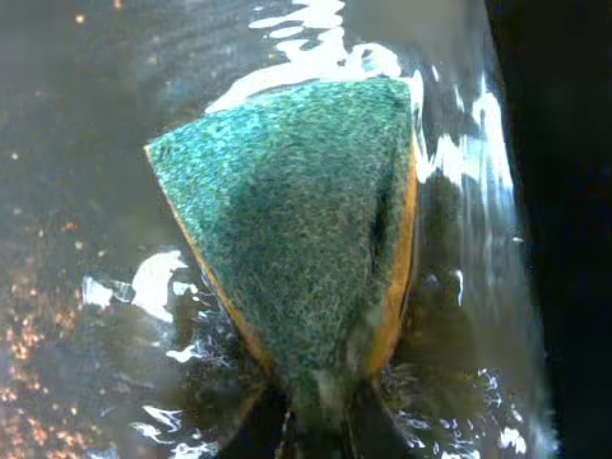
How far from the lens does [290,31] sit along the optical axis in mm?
101

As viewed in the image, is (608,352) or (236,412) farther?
(236,412)

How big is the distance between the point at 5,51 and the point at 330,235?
93 mm

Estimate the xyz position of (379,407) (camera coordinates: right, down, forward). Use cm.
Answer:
(1.2, 3.0, 6.8)

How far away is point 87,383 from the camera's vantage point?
0.344 feet

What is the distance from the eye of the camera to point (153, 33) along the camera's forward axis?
0.335 ft

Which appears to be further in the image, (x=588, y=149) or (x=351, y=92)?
(x=351, y=92)

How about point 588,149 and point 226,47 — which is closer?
point 588,149

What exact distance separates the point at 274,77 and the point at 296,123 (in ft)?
0.049

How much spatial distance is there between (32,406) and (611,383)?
0.132 metres

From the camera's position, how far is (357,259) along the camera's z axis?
0.296 feet

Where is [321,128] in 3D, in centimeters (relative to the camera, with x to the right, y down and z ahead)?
(0.4, -2.3, 9.5)

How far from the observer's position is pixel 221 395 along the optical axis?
0.104m

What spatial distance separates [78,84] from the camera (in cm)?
10.3

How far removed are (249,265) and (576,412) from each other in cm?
8.1

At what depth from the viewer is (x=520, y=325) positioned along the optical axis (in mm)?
99

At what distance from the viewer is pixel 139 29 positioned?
10.2cm

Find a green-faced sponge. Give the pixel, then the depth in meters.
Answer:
(293, 230), 0.093 meters
